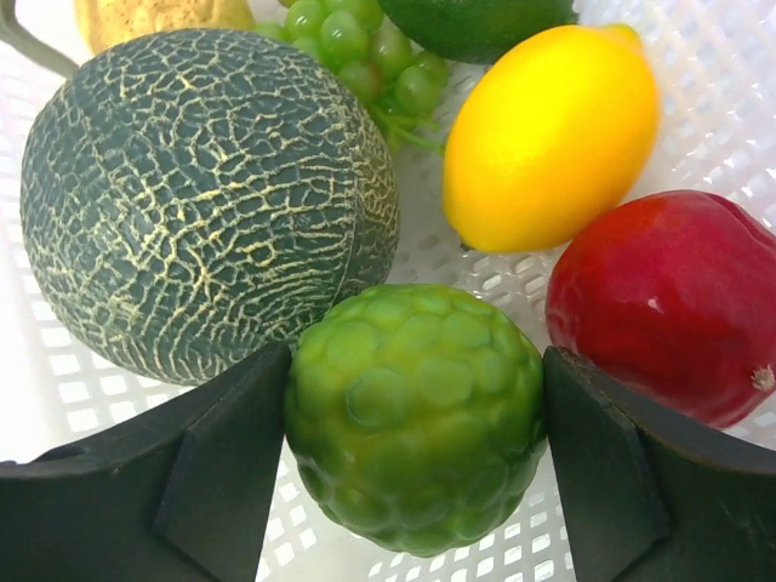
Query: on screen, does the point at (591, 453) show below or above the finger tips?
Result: below
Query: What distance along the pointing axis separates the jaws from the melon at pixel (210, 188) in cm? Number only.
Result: 2.1
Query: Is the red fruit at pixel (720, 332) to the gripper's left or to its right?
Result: right
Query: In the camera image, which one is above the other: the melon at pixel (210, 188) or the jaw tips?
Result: the melon at pixel (210, 188)
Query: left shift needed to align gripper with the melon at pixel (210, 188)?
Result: yep
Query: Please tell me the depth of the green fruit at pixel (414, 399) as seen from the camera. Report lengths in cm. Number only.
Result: 11.8
